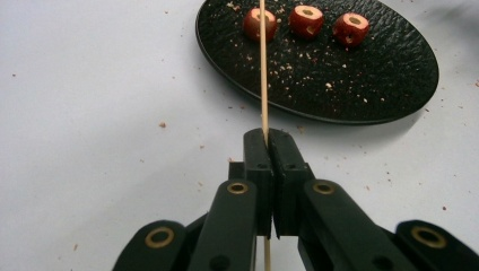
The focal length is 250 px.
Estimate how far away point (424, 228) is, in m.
0.058
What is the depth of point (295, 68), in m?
0.203
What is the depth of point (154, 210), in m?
0.136
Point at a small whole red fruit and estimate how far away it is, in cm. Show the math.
Position in the image: (306, 18)
Opposite edges: (289, 22), (322, 22)
Apparent span = 322 - 289 = 33 px
Actual span: about 2.9 cm
Depth = focal length * actual span / apparent span = 250 * 2.9 / 33 = 22.0 cm
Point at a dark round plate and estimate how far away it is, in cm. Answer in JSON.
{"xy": [365, 85], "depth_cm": 19.7}
